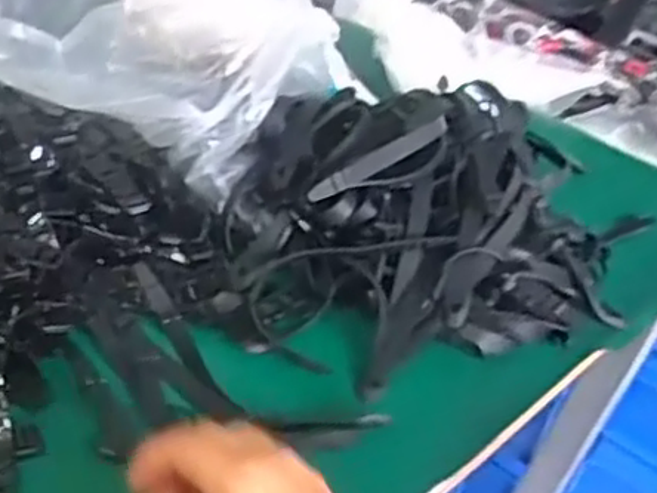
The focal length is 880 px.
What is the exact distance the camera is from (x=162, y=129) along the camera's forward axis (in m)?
0.626

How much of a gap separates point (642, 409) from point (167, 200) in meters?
0.649

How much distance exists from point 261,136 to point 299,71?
0.261 feet

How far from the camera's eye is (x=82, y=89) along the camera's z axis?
62.7 centimetres

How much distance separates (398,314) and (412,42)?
1.221 ft

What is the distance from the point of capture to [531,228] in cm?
71.3

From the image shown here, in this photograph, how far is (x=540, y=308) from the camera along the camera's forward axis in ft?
2.100

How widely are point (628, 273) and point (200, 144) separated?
336 millimetres

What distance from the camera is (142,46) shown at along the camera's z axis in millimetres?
628

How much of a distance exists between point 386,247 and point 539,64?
0.424m

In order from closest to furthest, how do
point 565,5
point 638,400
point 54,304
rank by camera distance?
point 54,304 < point 638,400 < point 565,5

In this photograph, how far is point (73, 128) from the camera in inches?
26.55

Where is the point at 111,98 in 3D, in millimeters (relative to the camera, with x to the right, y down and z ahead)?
(-155, -106, 626)

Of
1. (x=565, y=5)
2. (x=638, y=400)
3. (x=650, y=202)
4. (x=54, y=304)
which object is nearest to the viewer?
(x=54, y=304)

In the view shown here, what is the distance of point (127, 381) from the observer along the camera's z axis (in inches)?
20.70

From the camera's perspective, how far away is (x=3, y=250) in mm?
558

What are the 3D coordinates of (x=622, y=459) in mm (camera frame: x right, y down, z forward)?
(336, 250, 1076)

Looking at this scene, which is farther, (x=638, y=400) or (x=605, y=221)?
(x=638, y=400)

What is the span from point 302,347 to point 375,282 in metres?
0.067

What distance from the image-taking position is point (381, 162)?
2.080ft

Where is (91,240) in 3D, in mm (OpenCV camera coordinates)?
(-166, -5, 603)

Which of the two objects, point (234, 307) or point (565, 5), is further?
point (565, 5)

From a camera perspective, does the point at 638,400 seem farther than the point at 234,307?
Yes
